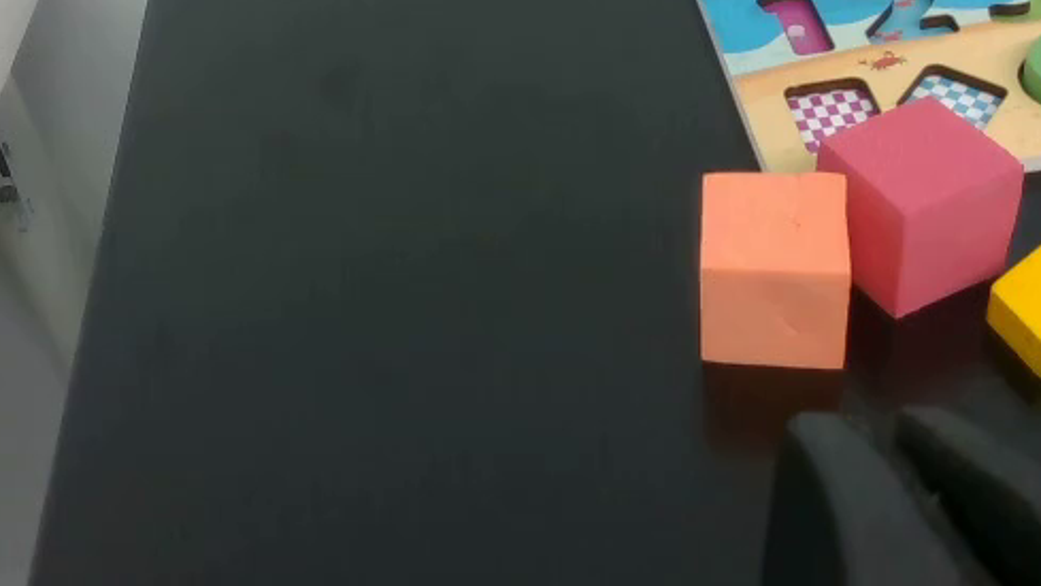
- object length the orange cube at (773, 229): 4.7 cm
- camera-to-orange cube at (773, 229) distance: 31.2 cm
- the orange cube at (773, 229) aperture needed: 3.3 cm
